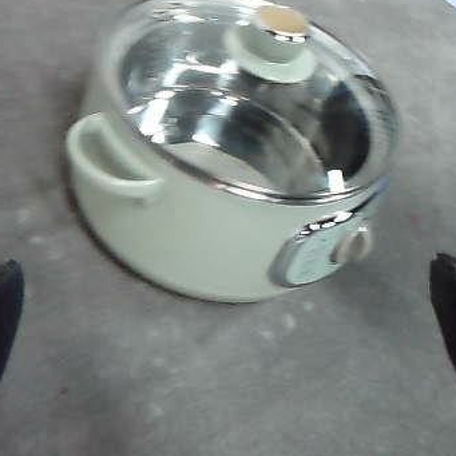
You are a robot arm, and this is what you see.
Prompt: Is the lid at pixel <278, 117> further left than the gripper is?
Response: no

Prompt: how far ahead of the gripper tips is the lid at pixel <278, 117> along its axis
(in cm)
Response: 43.0 cm

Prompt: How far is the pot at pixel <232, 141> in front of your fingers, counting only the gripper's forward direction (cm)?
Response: 42.7 cm

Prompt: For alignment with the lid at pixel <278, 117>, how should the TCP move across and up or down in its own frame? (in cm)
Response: 4.8 cm to the right, 9.4 cm down

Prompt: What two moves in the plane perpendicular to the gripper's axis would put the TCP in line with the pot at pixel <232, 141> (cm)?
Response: 0.4 cm to the right, 11.7 cm down

